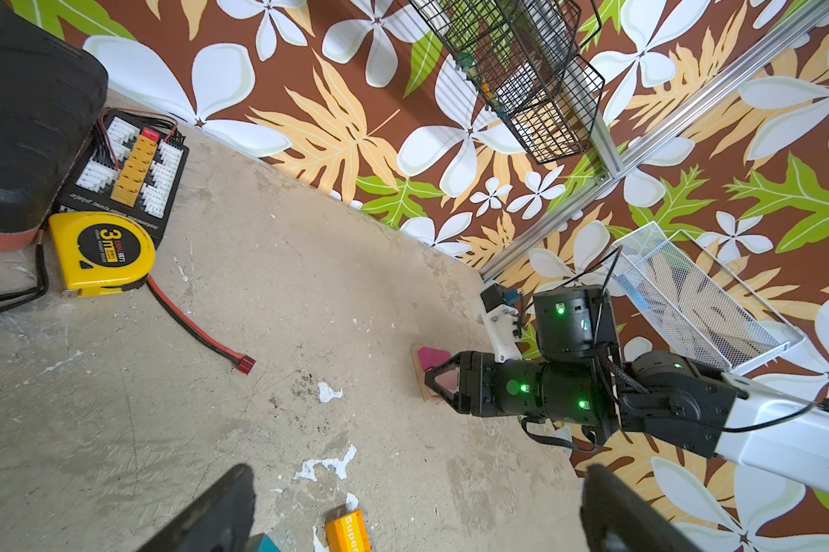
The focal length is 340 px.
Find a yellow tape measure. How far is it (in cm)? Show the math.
Position in the image: (105, 247)
Opposite edges: (98, 212), (109, 293)
Span in the image = sqrt((109 - 98)^2 + (293 - 212)^2) = 82 px
Real span: about 5.8 cm
Distance from the camera = focal length * real span / span in the image = 340 * 5.8 / 82 = 24.0 cm
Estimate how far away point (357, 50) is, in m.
0.454
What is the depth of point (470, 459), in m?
0.458
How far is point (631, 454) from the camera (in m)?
0.675
